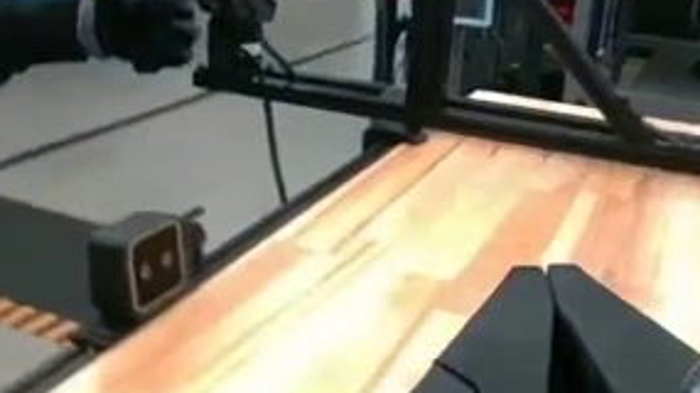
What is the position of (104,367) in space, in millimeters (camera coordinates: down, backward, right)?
(87, -435, -123)

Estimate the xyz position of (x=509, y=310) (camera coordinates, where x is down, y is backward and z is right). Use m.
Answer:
(0.013, -0.089, 0.018)

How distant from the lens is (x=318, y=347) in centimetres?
45.3

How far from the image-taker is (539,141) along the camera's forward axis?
0.783 m

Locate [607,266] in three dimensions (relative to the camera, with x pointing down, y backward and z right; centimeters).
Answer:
(5.0, -54.7, 18.3)

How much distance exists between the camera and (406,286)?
20.41 inches

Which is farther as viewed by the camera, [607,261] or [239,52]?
[239,52]

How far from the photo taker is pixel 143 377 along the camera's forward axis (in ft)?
1.398

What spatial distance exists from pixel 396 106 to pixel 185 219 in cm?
38.7

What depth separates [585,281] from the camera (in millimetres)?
99

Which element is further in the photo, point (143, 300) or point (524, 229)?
point (524, 229)

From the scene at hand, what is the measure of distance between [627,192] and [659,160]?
0.083 metres

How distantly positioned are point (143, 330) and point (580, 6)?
2271 mm

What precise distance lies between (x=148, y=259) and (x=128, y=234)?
0.062 feet

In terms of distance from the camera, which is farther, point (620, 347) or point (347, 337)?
point (347, 337)

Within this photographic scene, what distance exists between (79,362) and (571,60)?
509 millimetres

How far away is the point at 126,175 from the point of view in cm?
287.9

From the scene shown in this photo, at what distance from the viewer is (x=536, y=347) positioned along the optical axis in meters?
0.078

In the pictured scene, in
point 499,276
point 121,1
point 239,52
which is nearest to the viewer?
point 499,276

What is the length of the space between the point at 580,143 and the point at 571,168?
50 mm

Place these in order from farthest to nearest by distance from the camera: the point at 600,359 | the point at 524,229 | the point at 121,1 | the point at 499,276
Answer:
the point at 121,1, the point at 524,229, the point at 499,276, the point at 600,359

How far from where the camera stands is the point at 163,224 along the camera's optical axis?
474mm

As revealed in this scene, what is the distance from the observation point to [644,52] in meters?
3.006
